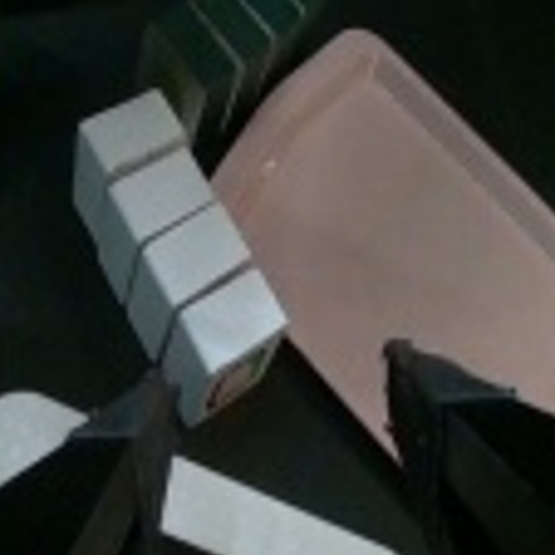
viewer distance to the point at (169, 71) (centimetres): 30.0
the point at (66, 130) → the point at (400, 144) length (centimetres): 15.2
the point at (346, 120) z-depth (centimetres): 35.5
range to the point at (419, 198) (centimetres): 35.1
